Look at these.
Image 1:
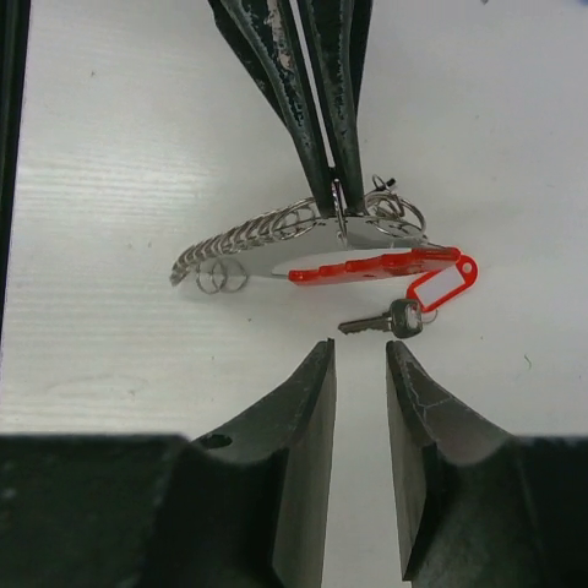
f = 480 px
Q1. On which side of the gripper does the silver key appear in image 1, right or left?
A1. right

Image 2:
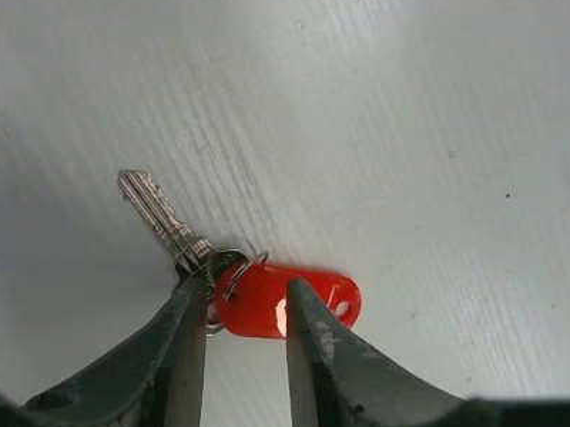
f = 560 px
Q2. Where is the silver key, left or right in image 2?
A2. left

